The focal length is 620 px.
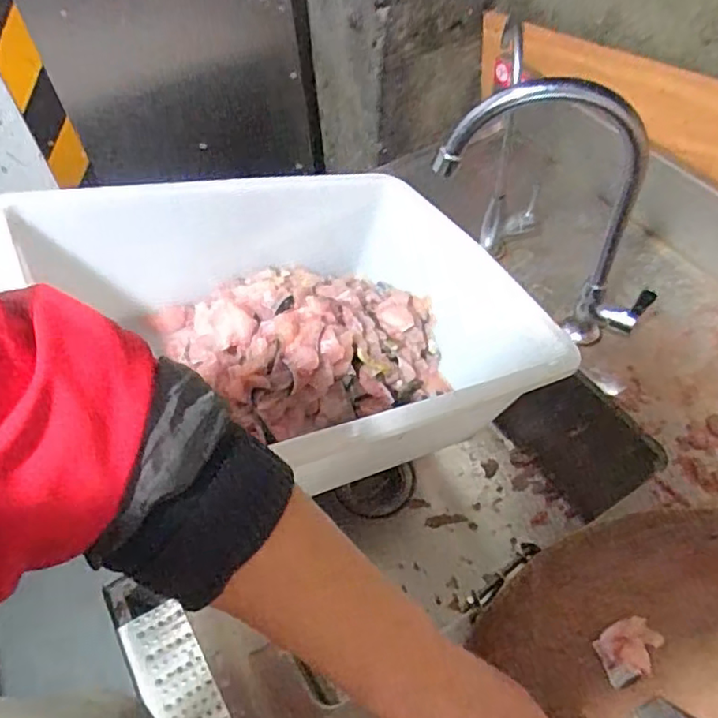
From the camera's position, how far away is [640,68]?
2.304ft

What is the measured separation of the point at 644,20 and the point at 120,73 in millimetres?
695

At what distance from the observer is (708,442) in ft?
2.016

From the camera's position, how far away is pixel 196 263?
2.679 ft

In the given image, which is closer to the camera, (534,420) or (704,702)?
(704,702)

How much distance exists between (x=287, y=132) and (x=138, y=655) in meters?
1.106

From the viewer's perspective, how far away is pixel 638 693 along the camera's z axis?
16.08 inches

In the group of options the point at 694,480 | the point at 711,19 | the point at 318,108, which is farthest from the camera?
the point at 318,108

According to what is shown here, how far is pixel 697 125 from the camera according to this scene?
27.75 inches

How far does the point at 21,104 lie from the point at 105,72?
0.127 m

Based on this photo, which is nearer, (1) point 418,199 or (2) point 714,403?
(2) point 714,403

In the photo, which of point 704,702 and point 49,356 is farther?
point 704,702

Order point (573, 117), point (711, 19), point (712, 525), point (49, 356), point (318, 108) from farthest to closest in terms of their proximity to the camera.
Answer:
point (318, 108)
point (573, 117)
point (711, 19)
point (712, 525)
point (49, 356)

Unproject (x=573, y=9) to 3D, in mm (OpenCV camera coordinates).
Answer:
(274, -448, 789)

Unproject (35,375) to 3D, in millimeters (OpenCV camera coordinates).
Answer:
(-125, 7, 239)

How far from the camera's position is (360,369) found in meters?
0.719

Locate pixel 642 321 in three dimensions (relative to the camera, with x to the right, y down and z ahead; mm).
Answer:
(324, -43, 704)

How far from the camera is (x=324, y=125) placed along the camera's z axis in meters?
1.031

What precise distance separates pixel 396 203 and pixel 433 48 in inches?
9.70

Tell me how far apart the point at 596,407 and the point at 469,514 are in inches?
9.08

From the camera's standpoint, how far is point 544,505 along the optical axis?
83.8 centimetres

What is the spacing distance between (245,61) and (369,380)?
574 mm

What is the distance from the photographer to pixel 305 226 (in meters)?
0.816
